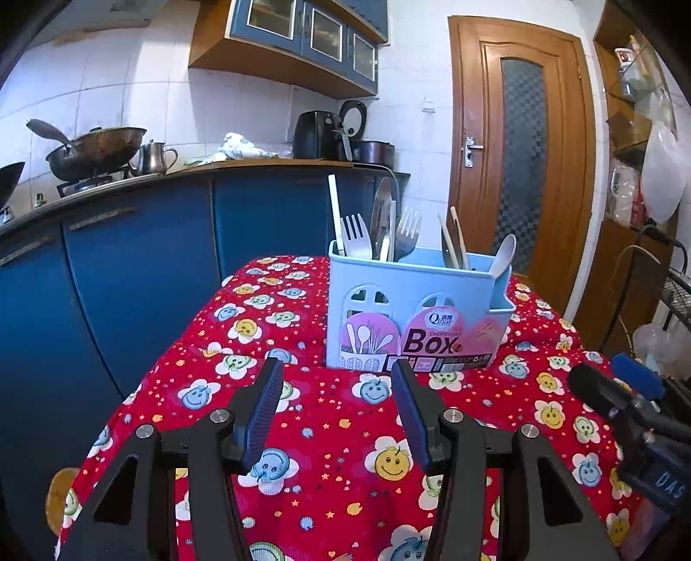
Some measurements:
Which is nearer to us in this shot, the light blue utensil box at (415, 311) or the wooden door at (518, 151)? light blue utensil box
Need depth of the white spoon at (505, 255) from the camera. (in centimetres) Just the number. 24.7
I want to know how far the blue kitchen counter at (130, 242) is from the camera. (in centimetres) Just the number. 42.8
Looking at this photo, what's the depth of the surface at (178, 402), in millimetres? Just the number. 191
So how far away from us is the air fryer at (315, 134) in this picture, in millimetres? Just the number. 1071
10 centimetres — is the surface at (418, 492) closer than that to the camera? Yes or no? No
